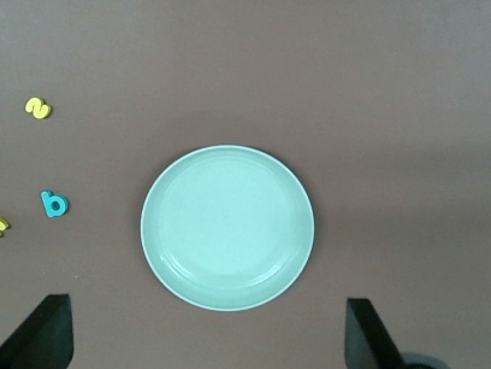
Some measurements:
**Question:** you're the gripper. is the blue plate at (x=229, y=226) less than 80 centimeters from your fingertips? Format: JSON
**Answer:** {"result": true}

